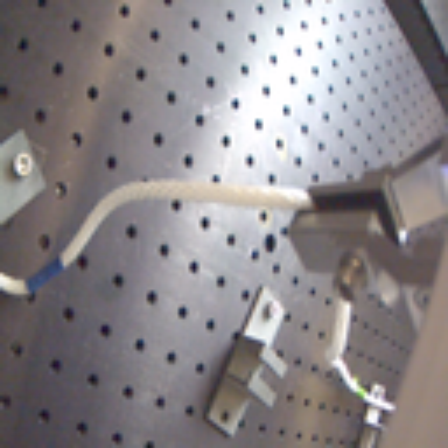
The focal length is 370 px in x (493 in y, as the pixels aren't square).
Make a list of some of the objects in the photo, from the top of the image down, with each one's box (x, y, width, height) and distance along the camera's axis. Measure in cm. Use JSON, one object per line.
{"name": "gray metal plate", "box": [0, 0, 444, 448], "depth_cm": 22.6}
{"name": "metal bracket", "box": [0, 130, 46, 94], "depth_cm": 17.8}
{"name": "metal bracket", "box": [206, 287, 81, 151], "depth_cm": 25.2}
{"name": "metal bracket", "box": [357, 385, 28, 63], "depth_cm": 38.9}

